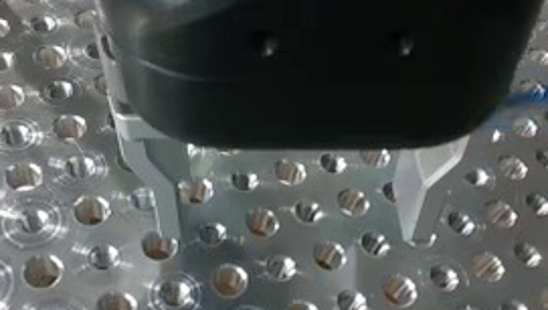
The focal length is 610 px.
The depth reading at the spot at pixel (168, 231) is fifteen centimetres.
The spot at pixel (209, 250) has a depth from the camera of sixteen centimetres.
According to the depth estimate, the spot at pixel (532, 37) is twenty-four centimetres from the camera.
